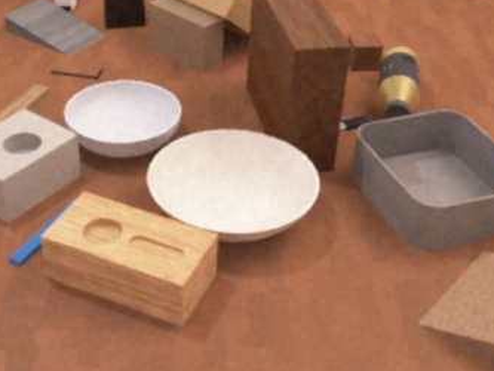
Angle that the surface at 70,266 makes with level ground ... 90 degrees
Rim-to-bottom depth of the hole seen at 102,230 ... 0.9 centimeters
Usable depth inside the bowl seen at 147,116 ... 4.1 centimeters
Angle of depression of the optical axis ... 37 degrees
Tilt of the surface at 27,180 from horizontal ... 90 degrees
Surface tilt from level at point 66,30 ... 11 degrees
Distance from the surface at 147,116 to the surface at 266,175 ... 18.8 centimeters
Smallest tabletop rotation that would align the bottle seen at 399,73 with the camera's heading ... 8 degrees
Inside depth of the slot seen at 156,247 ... 0.5 centimeters
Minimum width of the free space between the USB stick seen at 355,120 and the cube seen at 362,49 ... 12.6 centimeters
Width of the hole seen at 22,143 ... 4.3 centimeters
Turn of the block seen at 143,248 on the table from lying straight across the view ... 22 degrees
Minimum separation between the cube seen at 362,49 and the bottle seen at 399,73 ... 2.0 centimeters
